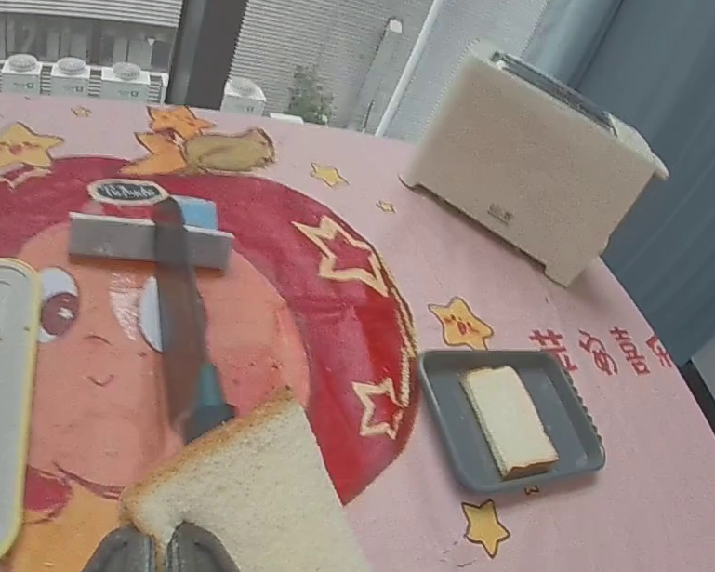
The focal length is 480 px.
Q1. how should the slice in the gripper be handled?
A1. grip it lightly so it doesn't squash or tear

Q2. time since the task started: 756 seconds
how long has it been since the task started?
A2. it's been 756 seconds since the task started.

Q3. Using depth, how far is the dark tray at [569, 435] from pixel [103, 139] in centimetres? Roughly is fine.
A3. 48 cm.

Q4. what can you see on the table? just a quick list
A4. bread, a toaster, a grey tray, a knife on a stand

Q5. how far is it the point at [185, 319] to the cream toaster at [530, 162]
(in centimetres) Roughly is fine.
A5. 40 cm.

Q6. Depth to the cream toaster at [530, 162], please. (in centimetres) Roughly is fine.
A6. 51 cm.

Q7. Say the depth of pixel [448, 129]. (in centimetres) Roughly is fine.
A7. 52 cm.

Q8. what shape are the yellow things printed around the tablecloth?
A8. they're mostly five-pointed stars.

